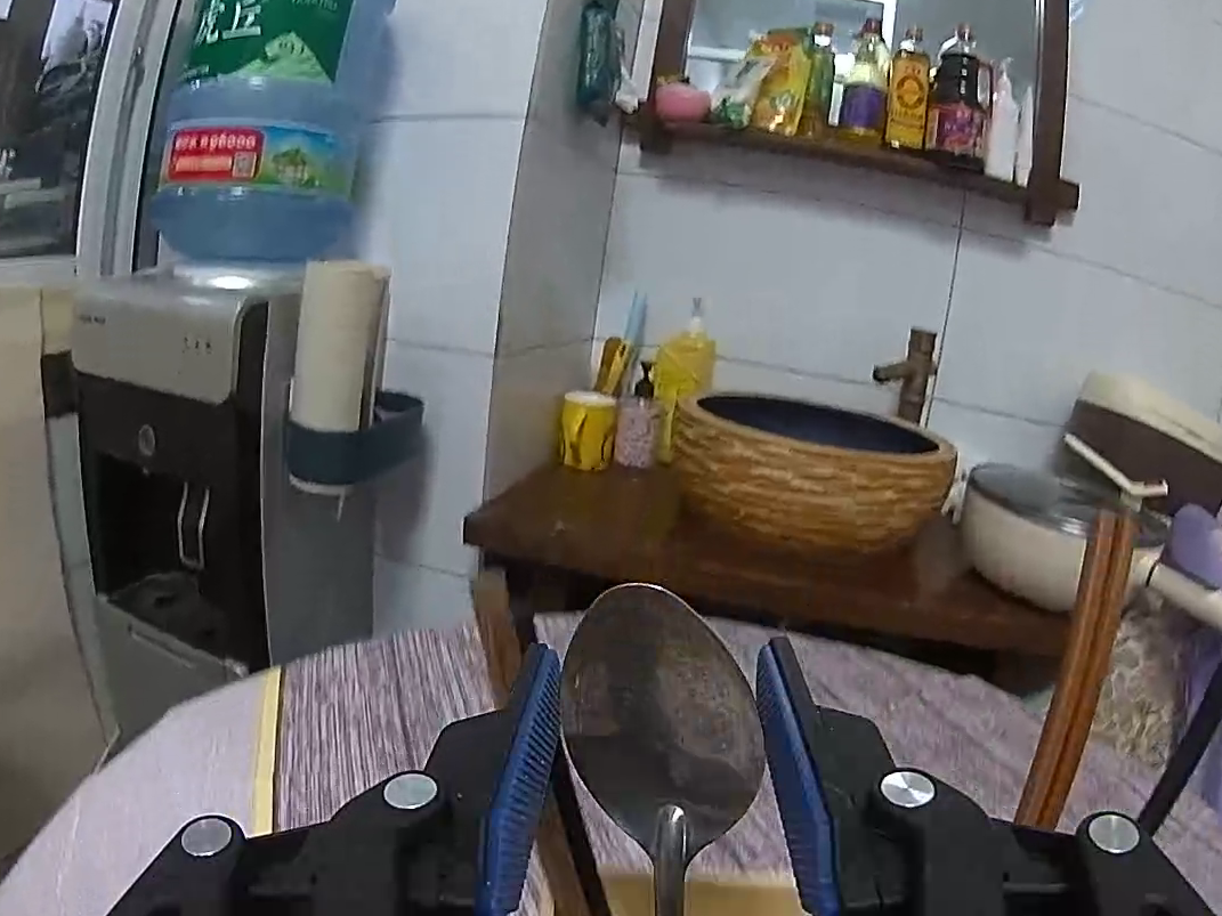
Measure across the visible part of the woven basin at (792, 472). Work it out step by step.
True size ≈ 33.4 cm
Edges: (675, 453), (942, 500)
Apparent size = √((942 − 675)² + (500 − 453)²) = 271 px
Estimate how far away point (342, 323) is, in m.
0.623
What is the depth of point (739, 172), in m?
1.091
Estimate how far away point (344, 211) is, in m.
0.732
